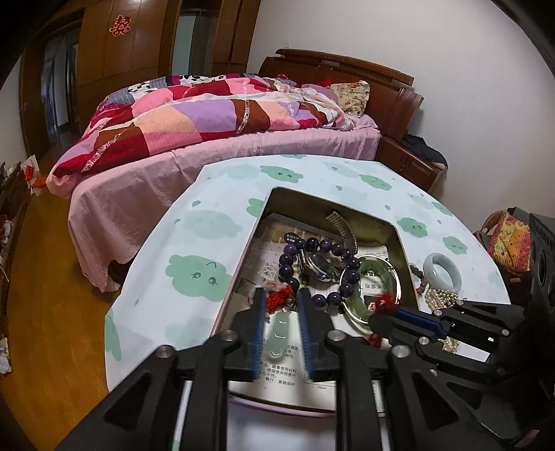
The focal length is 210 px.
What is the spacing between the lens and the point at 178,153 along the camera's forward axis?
0.636 meters

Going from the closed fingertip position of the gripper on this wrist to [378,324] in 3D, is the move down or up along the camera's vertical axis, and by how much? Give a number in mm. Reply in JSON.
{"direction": "down", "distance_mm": 27}

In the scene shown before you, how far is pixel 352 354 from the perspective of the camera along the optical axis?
0.066 meters

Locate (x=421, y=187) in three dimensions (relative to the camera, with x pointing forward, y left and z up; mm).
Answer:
(1293, -1051, 385)

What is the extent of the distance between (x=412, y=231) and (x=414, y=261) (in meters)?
0.066

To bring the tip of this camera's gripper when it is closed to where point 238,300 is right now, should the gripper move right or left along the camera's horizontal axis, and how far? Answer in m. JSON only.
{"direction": "left", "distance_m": 0.033}

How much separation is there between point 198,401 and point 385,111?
193.6 cm

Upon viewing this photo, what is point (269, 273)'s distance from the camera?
193 mm

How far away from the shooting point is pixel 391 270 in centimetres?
19.8

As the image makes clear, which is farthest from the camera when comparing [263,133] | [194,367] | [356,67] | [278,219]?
[356,67]

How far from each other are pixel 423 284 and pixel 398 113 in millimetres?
1709

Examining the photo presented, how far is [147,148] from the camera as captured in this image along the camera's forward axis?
0.566 metres

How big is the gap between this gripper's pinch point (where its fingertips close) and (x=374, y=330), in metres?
0.078

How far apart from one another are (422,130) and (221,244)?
1995 millimetres

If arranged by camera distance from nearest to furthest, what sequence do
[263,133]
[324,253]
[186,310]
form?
[186,310], [324,253], [263,133]

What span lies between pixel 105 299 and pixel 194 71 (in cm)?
356.8

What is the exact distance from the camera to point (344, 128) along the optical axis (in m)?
1.213

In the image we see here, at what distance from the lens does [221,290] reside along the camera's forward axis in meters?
0.166

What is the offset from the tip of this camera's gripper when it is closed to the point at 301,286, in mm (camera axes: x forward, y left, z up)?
(60, -20, -7)

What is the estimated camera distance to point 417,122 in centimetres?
138.0

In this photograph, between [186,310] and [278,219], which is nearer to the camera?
[186,310]

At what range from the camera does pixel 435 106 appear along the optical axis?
1170mm

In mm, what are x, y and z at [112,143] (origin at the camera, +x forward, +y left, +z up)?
(493, 560, 321)

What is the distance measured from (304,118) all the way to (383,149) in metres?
0.778

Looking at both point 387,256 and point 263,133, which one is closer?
point 387,256

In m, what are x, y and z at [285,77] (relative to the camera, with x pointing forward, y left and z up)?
(1.853, -0.064, 1.773)

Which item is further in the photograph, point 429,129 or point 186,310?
point 429,129
